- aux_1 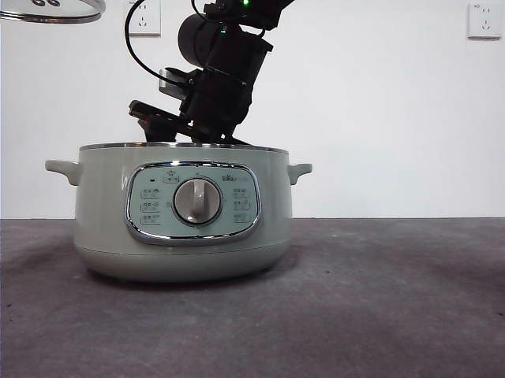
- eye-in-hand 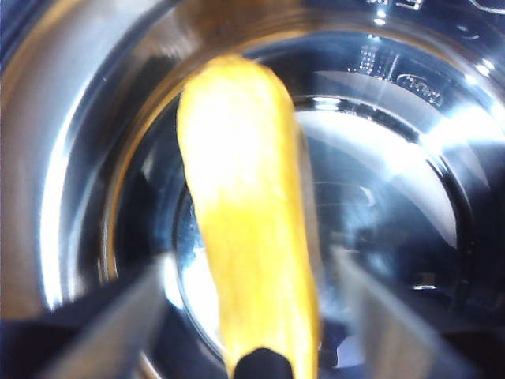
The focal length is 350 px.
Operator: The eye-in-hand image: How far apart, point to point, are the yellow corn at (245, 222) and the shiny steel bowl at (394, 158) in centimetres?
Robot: approx. 9.8 centimeters
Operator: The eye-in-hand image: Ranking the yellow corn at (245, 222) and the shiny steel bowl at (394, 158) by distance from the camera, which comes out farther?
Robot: the shiny steel bowl
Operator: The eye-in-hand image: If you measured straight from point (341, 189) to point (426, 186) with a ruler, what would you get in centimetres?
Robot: approx. 3.8 centimeters
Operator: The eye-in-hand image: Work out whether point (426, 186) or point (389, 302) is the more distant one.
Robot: point (426, 186)
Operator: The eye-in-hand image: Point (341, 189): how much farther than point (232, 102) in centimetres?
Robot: approx. 6.3 centimeters
